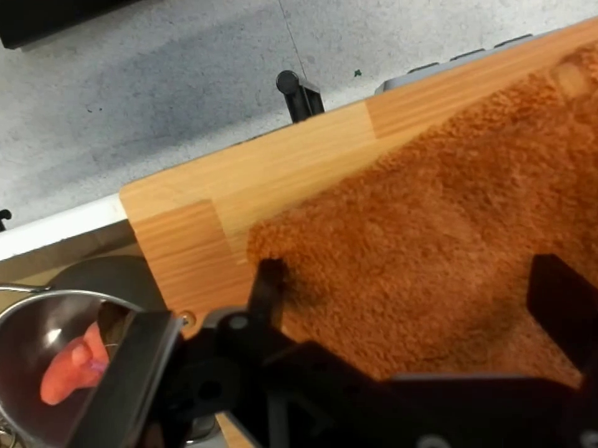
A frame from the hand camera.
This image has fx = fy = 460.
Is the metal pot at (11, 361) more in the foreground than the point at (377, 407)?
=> No.
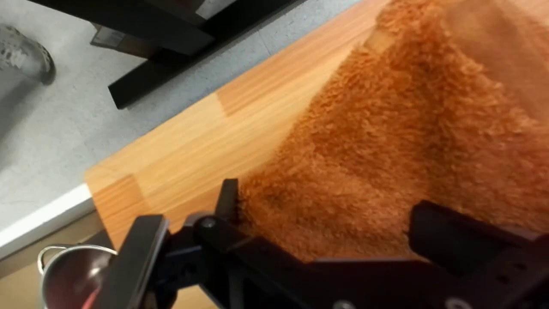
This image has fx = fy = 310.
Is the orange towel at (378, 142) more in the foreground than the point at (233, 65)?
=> Yes.
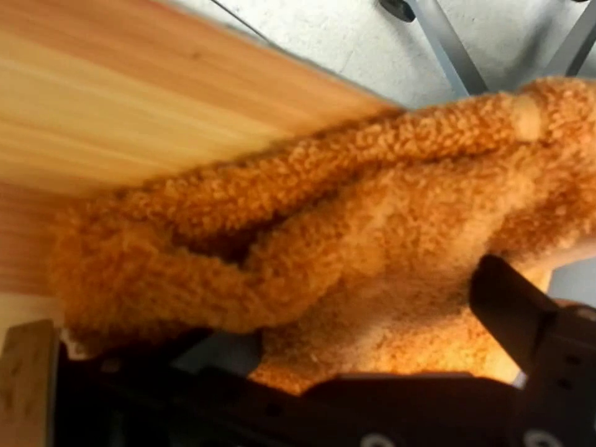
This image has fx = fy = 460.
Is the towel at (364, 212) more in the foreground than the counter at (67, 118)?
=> No.
